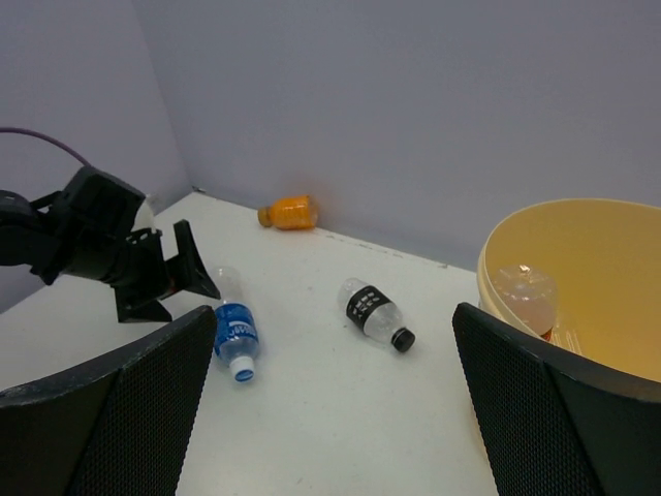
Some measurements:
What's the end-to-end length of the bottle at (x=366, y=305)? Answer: About 0.137 metres.
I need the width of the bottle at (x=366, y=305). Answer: About 0.060 metres.
